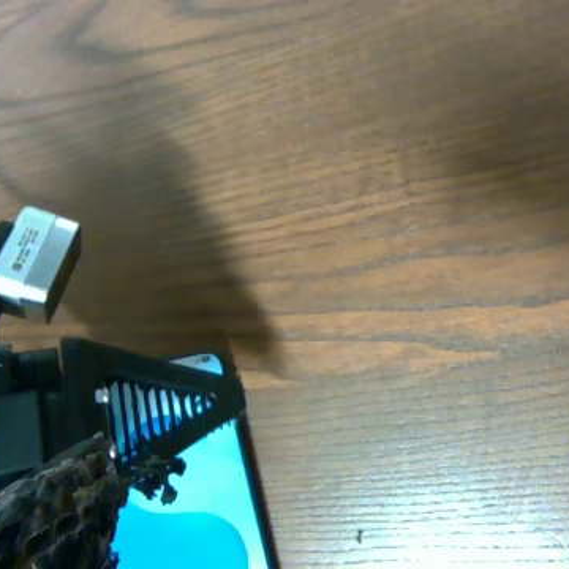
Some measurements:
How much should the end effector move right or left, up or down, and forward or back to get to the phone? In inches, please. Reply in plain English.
3.0 inches left, 6.2 inches down and 4.5 inches forward, gripper frame.
